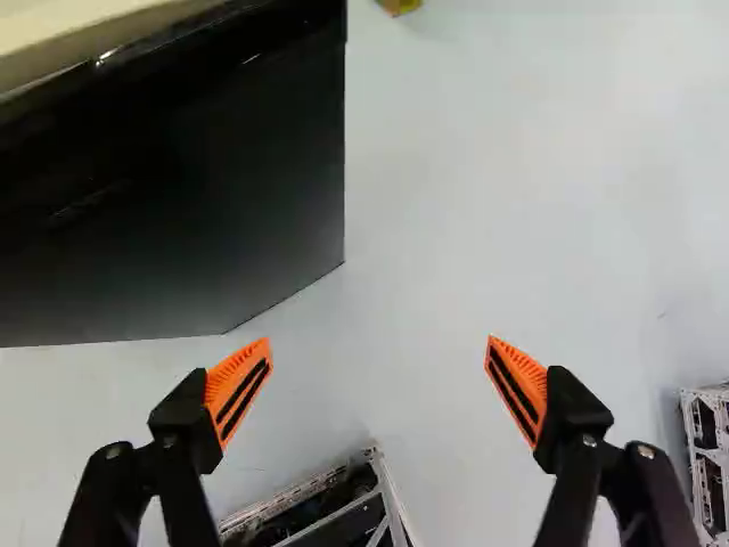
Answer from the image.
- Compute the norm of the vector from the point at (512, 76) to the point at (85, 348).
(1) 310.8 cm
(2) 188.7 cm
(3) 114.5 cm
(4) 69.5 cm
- (2) 188.7 cm
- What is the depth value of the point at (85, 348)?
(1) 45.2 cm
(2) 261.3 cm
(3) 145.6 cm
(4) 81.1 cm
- (4) 81.1 cm
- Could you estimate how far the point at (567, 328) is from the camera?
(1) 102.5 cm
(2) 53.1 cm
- (1) 102.5 cm
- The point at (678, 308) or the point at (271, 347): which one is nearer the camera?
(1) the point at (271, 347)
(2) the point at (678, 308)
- (1) the point at (271, 347)
